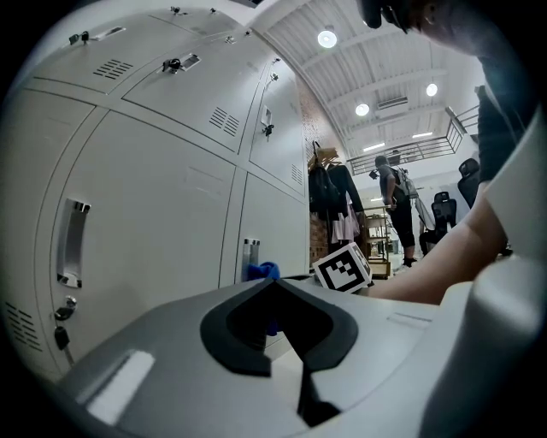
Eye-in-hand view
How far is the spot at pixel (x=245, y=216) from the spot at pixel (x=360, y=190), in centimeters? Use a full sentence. The actual distance between the spot at pixel (x=245, y=216) and the spot at pixel (x=360, y=190) is close to 432.8 cm.
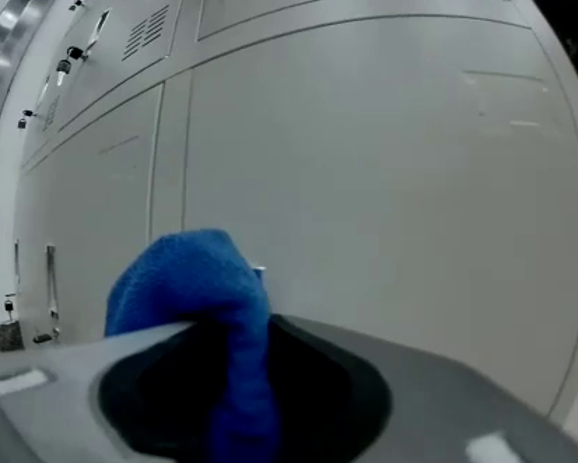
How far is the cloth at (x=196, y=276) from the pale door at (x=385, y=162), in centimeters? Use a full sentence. The actual distance between the cloth at (x=196, y=276) and the pale door at (x=385, y=162) is close to 10.2 cm.
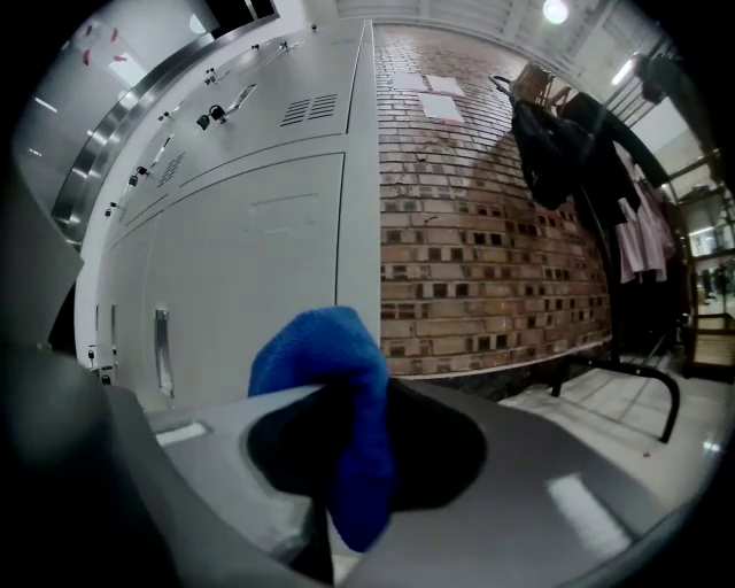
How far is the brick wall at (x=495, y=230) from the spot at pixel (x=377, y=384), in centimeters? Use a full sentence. The actual distance between the brick wall at (x=495, y=230) and the spot at pixel (x=377, y=384) is close to 70.8 cm.
